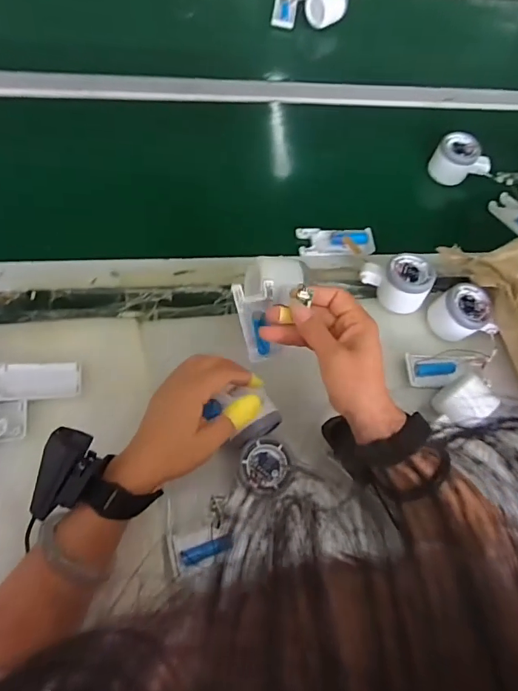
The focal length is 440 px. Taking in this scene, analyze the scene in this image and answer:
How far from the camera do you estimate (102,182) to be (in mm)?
723

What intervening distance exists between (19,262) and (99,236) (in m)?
0.193

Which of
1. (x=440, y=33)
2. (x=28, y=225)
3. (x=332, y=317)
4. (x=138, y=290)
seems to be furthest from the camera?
(x=440, y=33)

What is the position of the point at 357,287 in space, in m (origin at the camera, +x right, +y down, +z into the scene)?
(0.130, -0.076, 0.579)

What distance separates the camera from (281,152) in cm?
79.0

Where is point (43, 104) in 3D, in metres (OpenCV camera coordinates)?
(-0.310, -0.347, 0.632)

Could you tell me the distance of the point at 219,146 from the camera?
31.08 inches

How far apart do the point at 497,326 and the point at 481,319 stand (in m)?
0.032

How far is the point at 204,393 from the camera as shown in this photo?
38.8 centimetres

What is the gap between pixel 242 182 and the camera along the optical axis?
81.7 cm

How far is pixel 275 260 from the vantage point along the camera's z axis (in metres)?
0.437

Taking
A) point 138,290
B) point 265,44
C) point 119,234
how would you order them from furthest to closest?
point 265,44 > point 119,234 > point 138,290

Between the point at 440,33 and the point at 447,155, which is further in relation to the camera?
the point at 440,33

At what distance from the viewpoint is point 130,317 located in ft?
1.722

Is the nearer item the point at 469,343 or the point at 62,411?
the point at 62,411

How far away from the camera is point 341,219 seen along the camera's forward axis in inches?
31.83

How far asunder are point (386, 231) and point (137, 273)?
0.458 metres

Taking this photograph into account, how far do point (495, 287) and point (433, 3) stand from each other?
0.764m

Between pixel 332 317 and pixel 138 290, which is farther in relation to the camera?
pixel 138 290

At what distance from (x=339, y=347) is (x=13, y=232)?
0.513 meters

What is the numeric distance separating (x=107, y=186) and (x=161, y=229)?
11.3 centimetres

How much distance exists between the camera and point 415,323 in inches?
22.32

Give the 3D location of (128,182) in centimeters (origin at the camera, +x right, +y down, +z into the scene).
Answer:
(-22.3, -27.8, 75.0)
